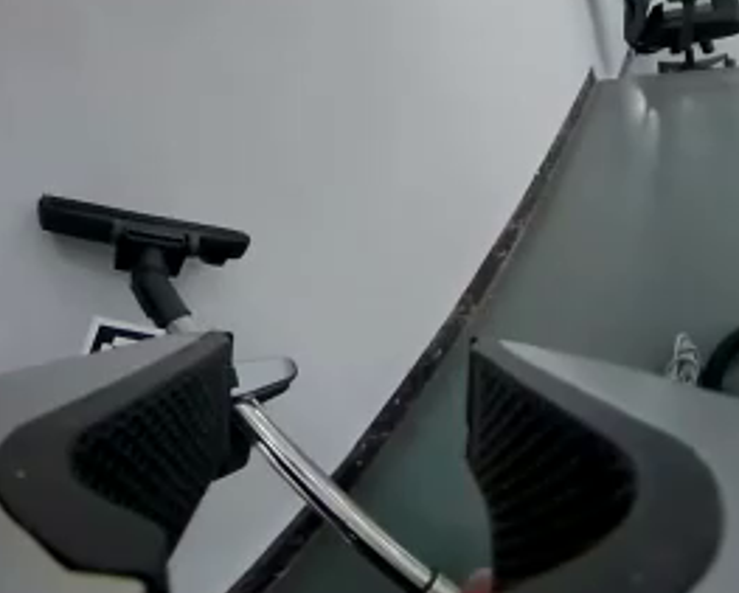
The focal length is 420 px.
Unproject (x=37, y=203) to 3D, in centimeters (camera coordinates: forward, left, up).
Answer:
(42.7, 39.7, 8.2)

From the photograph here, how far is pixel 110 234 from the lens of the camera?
439 mm

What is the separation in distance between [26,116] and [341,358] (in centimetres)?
65.8

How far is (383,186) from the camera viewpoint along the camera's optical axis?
0.82 metres

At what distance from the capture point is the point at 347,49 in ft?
2.24

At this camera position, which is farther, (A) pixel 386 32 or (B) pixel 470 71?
(B) pixel 470 71

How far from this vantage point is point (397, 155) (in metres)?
0.83

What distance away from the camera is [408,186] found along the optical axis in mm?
876

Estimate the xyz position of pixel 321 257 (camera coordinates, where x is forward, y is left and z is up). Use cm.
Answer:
(76.0, 8.4, 6.7)

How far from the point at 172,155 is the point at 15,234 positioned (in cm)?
22.7

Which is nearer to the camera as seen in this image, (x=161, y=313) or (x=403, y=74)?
(x=161, y=313)

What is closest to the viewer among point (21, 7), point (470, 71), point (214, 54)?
point (21, 7)

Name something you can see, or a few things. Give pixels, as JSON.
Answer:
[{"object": "wand", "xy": [347, 504]}]

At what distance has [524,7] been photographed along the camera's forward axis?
110.8 centimetres

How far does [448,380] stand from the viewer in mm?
1046

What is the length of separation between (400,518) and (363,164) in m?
0.71

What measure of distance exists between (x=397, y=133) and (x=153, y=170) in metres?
0.50

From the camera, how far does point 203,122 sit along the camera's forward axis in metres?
0.54
